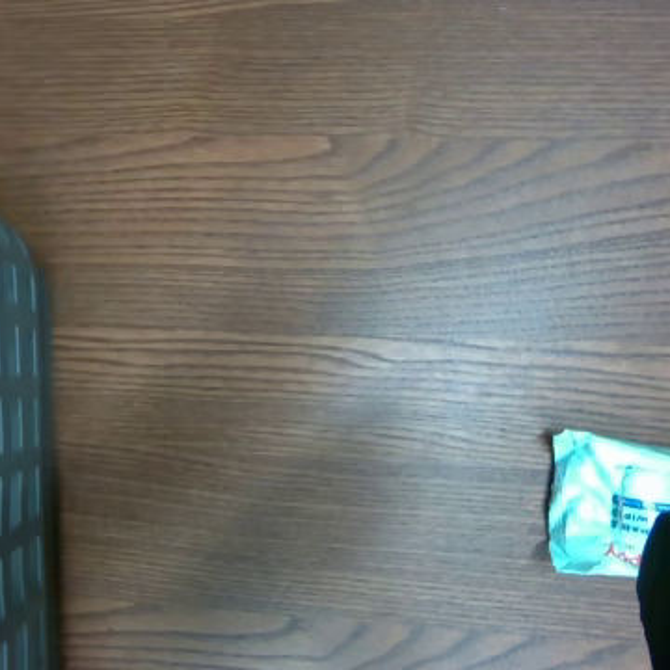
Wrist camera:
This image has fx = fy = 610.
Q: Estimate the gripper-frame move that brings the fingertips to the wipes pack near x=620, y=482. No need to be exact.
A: Right 18 centimeters / down 13 centimeters / forward 18 centimeters
